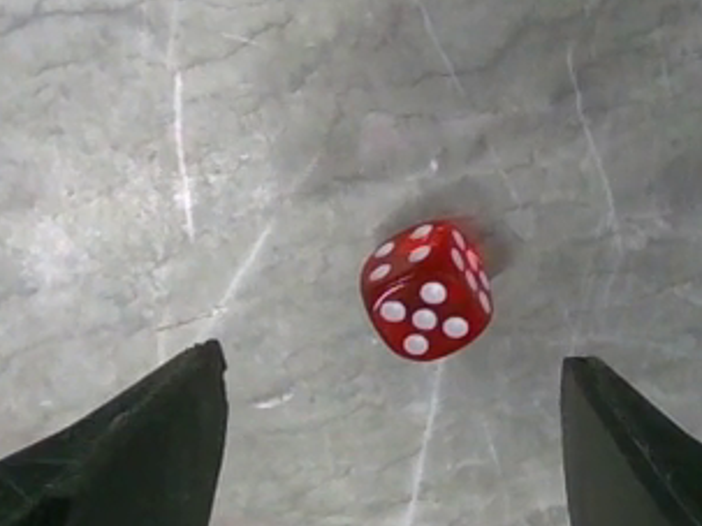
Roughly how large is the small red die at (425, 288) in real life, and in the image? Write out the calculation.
Real span ~ 2.2 cm
Opposite edges: (406, 231), (447, 354)
Span in pixels = sqrt((447 - 406)**2 + (354 - 231)**2) = 130 px
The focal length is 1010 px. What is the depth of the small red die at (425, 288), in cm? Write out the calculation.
Distance = focal length * real span / span in pixels = 1010 * 2.2 / 130 = 17.1 cm
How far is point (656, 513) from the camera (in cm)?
8.5
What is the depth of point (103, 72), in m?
0.169
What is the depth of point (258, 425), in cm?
20.4
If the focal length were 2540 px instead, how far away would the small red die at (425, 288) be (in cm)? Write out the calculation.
Distance = focal length * real span / span in pixels = 2540 * 2.2 / 130 = 43.0 cm
